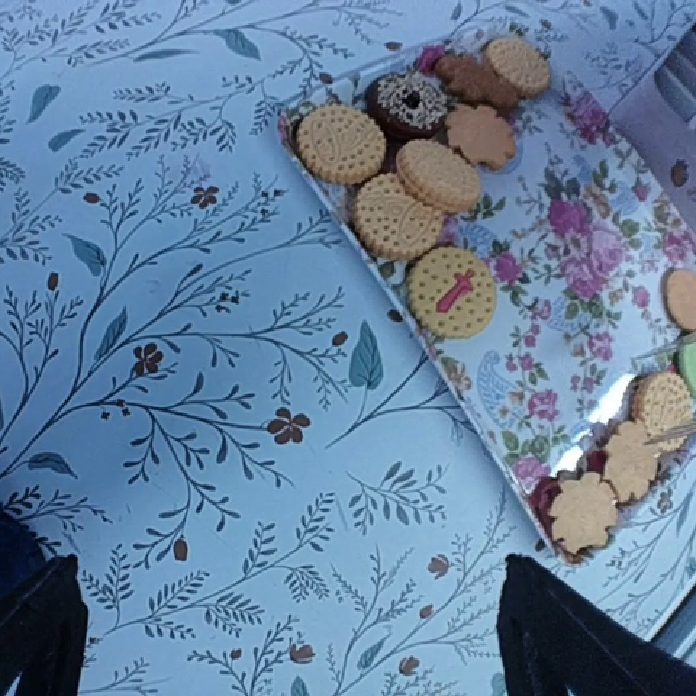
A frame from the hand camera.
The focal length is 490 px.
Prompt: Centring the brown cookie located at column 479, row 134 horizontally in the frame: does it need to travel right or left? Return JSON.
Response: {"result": "left"}

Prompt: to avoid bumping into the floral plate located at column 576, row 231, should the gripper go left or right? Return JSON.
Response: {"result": "left"}

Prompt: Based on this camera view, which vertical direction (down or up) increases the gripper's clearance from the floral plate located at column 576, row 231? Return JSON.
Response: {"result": "down"}

